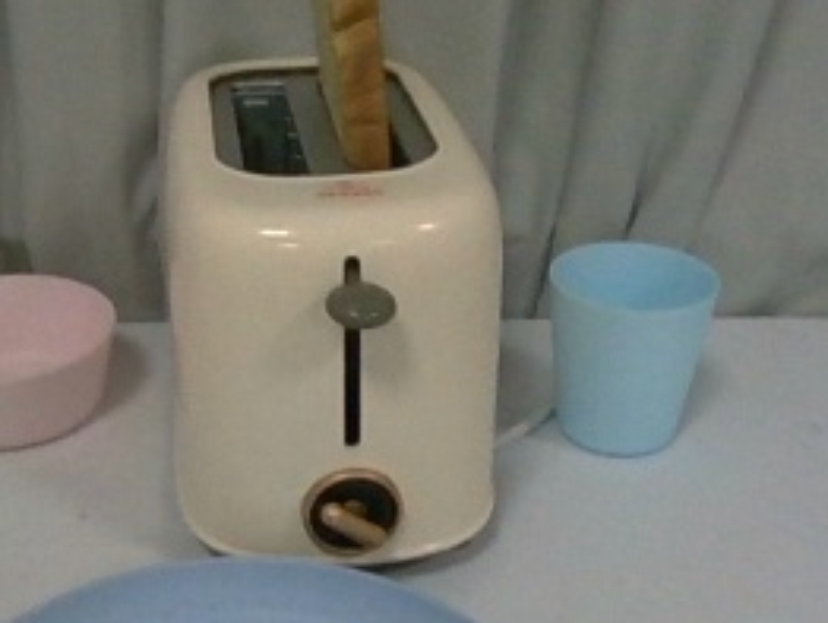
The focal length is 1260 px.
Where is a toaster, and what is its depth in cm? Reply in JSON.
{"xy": [333, 292], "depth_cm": 44.9}
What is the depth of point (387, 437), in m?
0.488
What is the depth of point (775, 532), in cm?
55.2
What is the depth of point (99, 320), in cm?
65.8
